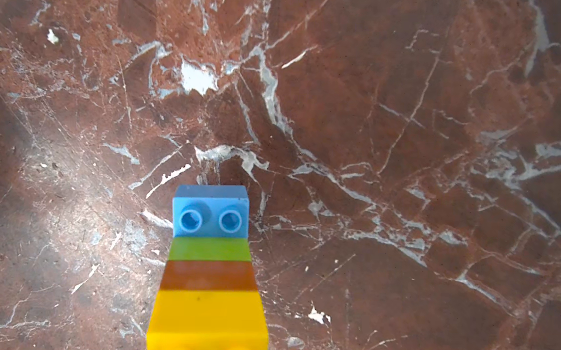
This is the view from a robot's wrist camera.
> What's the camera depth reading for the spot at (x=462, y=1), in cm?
20 cm
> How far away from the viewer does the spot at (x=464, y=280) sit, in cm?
24 cm
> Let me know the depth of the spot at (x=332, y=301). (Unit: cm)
22 cm
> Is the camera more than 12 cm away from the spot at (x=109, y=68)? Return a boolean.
True
